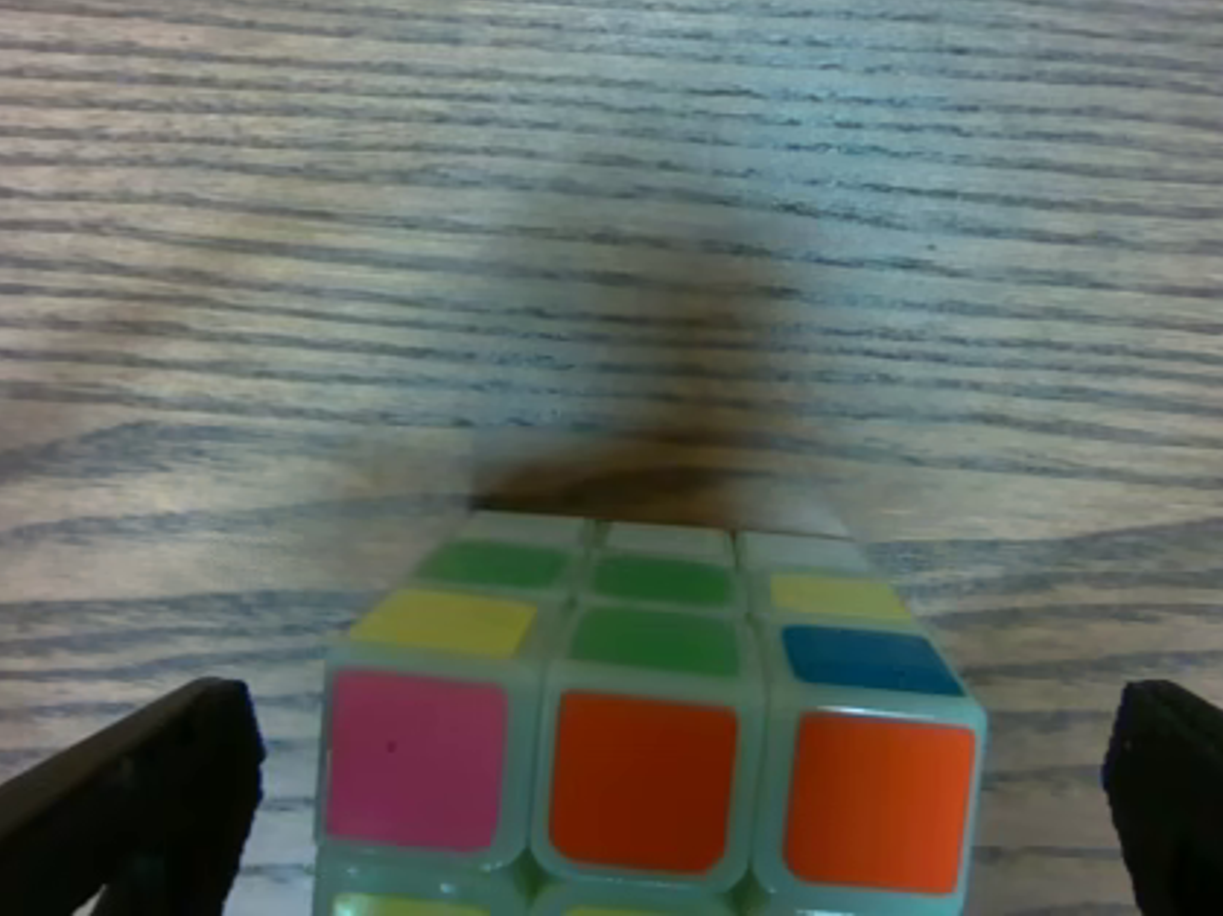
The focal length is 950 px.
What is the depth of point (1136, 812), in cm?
9.0
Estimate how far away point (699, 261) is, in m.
0.130
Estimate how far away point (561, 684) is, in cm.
7.8
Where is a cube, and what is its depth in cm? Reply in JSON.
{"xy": [649, 757], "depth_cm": 7.8}
